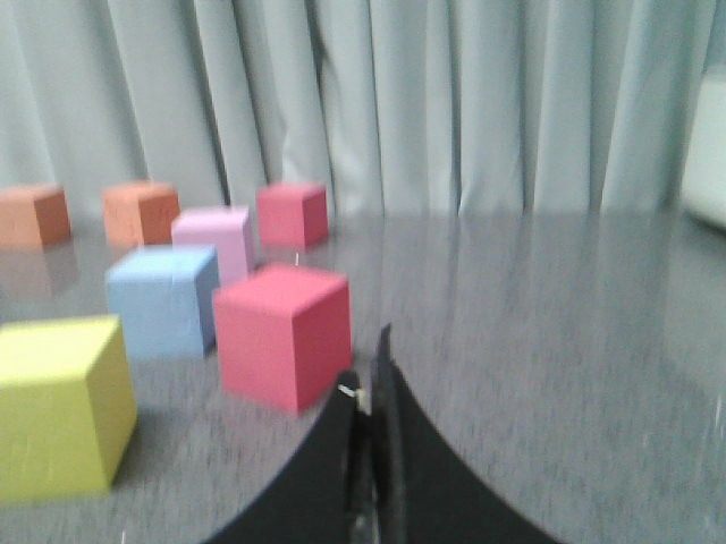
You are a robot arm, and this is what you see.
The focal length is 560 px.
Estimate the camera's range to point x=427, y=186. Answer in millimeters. 776
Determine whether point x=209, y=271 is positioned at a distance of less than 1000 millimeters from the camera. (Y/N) Y
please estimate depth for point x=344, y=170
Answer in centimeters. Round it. 77
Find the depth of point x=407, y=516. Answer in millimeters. 66
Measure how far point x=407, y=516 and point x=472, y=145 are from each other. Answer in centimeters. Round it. 71
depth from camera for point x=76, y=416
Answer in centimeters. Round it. 25
